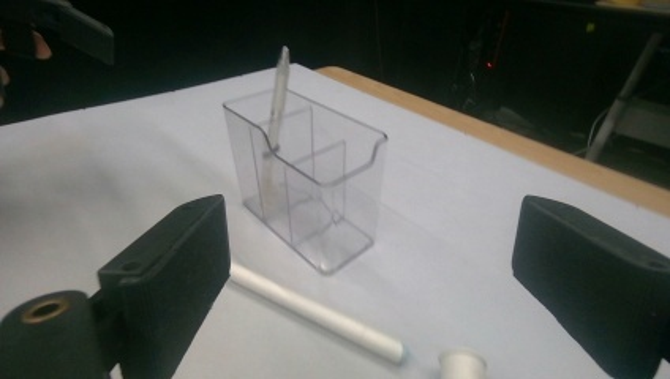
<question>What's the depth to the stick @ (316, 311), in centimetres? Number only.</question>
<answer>22.7</answer>
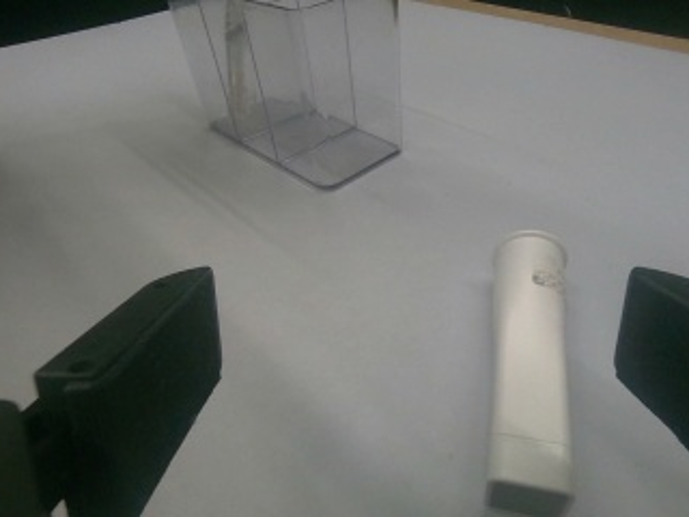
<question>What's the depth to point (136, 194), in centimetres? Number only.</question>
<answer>25.8</answer>
